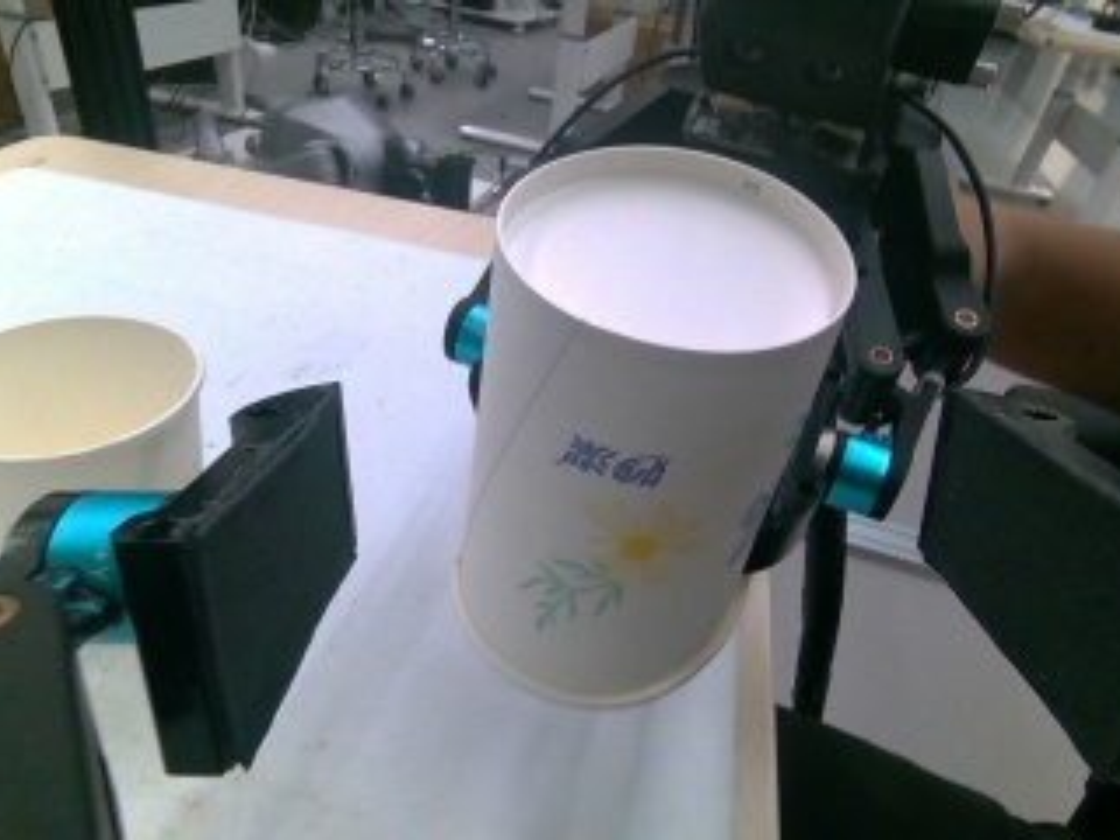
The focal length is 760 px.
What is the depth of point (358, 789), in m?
0.212
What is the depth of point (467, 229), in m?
0.554
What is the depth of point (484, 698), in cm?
24.0
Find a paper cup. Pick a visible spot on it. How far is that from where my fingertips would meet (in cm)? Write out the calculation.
Where the fingertips would meet: pixel (635, 469), depth ≈ 11.4 cm
Paper cup: pixel (670, 288), depth ≈ 10.9 cm
Forward = object depth - fingertip depth = 10.9 - 11.4 = -0.5 cm
Right of the fingertips ≈ 0.5 cm
Down from the fingertips ≈ -2.6 cm
Distance = sqrt(forward^2 + right^2 + down^2) = sqrt((-0.5)^2 + 0.5^2 + (-2.6)^2) = 2.7 cm
